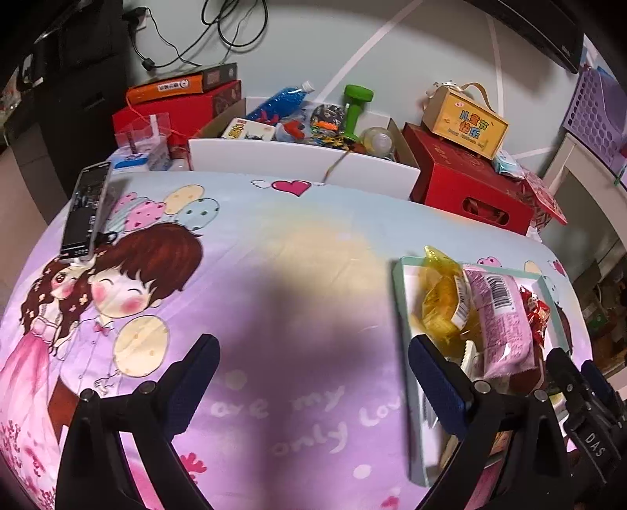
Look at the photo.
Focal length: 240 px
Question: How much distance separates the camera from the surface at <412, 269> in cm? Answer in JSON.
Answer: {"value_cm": 25.5}

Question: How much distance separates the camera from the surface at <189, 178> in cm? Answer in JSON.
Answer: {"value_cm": 32.6}

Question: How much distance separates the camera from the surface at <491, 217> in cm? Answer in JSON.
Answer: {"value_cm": 42.0}

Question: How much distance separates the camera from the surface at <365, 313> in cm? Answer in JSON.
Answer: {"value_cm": 23.2}

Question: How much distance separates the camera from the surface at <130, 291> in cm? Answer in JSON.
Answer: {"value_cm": 20.4}

